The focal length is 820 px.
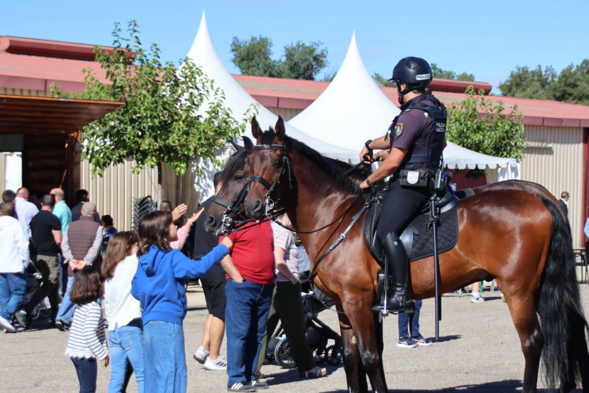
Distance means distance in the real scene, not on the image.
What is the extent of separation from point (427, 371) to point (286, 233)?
2255 mm

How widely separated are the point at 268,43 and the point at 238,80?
1827 inches

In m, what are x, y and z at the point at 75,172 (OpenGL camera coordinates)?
(-4.94, 0.53, -18.74)

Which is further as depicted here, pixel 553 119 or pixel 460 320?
pixel 553 119

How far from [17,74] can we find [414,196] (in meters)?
15.2

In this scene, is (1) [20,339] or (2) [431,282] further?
(1) [20,339]

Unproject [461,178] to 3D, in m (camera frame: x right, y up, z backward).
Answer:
(5.45, 0.59, -26.69)

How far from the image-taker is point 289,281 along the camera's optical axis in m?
8.67

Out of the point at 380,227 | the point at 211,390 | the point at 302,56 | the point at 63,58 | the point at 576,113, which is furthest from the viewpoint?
the point at 302,56

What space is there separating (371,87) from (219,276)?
1174 cm

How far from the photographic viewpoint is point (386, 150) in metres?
7.29

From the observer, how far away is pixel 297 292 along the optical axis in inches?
342

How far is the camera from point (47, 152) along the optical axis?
18.2m

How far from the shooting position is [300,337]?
8700mm

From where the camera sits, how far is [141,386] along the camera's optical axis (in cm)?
631

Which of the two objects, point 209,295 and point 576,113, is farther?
point 576,113

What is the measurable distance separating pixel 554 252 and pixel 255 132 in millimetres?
2659

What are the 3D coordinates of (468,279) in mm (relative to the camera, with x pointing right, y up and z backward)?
(1462, -694, -6870)

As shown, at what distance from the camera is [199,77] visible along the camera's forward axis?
17737 millimetres

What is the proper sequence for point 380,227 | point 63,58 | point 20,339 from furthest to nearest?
1. point 63,58
2. point 20,339
3. point 380,227

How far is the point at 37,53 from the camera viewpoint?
2605 cm

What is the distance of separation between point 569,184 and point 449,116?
31.4ft

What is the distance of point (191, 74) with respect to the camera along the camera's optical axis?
56.6 ft
